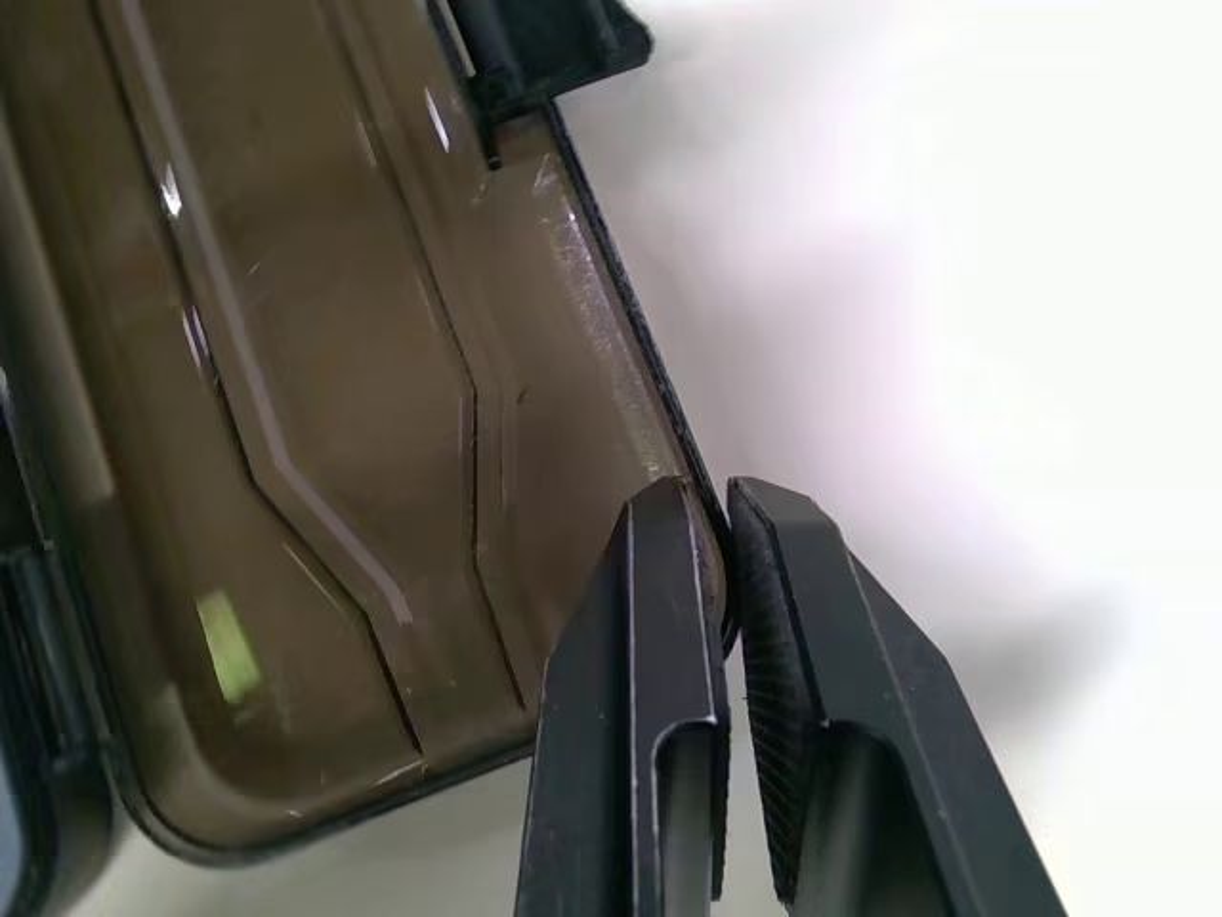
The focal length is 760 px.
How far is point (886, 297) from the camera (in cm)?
13.8
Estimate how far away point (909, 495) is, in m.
0.129
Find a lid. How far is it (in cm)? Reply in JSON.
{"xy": [354, 405], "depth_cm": 10.6}
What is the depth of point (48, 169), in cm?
10.8
